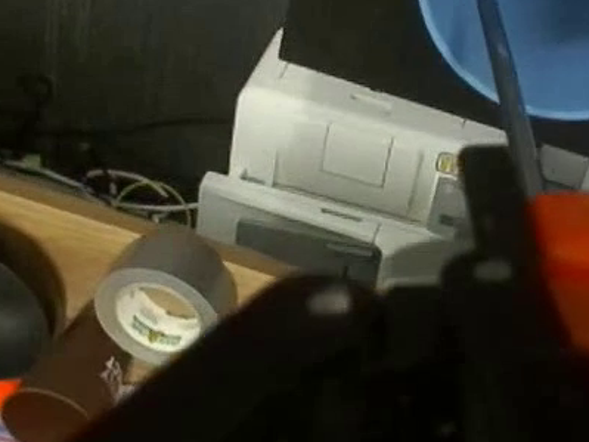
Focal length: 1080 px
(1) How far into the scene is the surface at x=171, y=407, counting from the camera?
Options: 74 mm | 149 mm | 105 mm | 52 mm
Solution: 105 mm
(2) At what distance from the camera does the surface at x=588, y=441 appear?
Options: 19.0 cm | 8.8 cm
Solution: 8.8 cm
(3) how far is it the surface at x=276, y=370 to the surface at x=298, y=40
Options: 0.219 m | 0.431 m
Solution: 0.431 m
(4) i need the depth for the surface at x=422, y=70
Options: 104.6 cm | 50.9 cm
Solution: 50.9 cm
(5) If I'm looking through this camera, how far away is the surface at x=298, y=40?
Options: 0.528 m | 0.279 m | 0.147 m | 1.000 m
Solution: 0.528 m
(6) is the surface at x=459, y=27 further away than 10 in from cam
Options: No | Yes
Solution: Yes
